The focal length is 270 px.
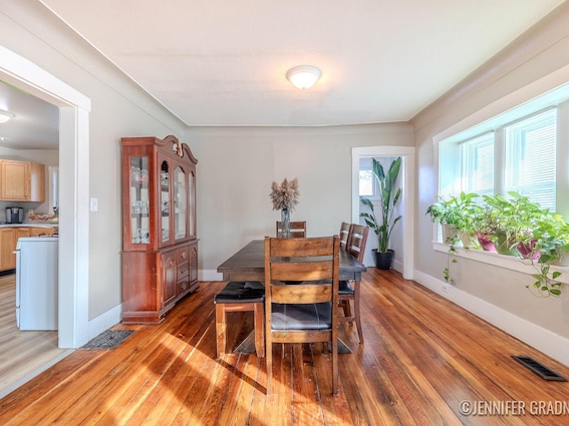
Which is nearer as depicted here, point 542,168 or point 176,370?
point 176,370

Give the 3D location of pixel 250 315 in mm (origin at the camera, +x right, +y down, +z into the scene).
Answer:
(-373, 1111, 2954)

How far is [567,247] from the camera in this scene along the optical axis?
76.6 inches

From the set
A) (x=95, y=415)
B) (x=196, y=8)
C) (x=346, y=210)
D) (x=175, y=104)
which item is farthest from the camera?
(x=346, y=210)

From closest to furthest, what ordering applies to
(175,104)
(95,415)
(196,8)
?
(95,415) → (196,8) → (175,104)

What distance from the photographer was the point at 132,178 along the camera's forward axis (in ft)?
9.39

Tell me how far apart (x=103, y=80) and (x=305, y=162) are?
2.81 m

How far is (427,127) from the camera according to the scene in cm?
391

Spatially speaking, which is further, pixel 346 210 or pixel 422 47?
pixel 346 210

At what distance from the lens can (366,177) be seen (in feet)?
18.3

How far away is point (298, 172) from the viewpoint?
14.5ft

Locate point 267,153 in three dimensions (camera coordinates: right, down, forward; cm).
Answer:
(-28, -96, 443)

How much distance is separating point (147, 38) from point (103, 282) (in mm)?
2162

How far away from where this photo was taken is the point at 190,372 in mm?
1917

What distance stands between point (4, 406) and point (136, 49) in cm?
261

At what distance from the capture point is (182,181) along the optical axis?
3535mm

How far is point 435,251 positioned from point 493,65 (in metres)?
2.22

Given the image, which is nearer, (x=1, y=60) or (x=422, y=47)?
(x=1, y=60)

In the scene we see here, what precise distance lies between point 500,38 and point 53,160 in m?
7.36

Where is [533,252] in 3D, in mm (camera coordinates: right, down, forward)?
(2017, 317, 2215)

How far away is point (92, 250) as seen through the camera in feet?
7.94

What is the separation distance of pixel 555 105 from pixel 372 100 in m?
1.68

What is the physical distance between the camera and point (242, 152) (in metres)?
4.44
